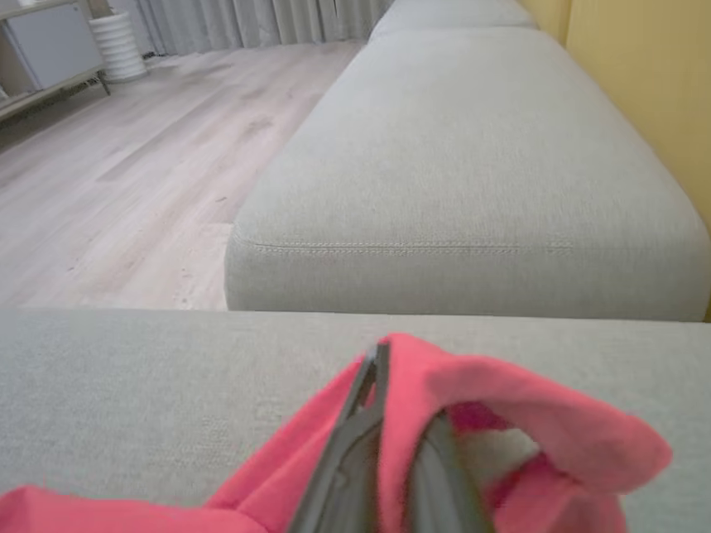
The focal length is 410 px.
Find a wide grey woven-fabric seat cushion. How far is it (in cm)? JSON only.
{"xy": [466, 193], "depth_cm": 45.4}
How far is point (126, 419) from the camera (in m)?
0.240
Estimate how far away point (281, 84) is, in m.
2.177
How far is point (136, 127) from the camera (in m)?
1.867
